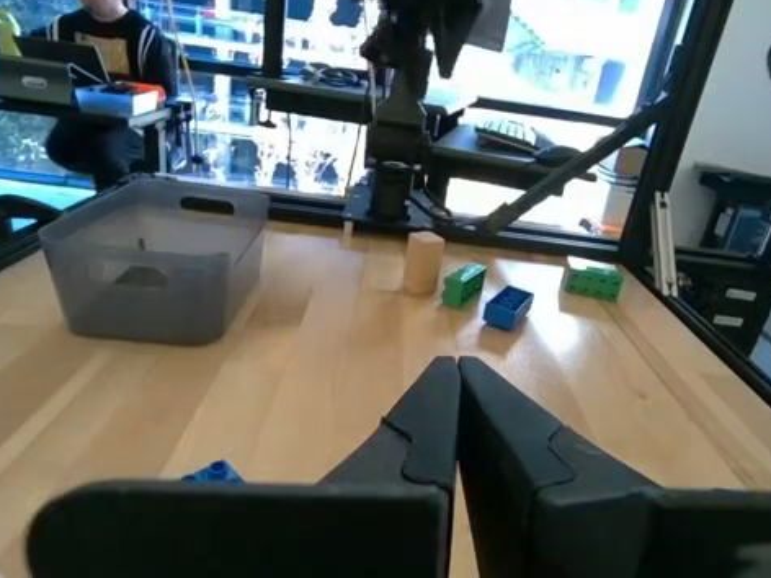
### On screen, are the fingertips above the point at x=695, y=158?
no

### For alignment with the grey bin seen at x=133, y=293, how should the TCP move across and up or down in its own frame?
left 9.1 in, down 3.6 in

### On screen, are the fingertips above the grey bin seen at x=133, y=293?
no

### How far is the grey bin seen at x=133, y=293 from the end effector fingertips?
roughly 15.2 in

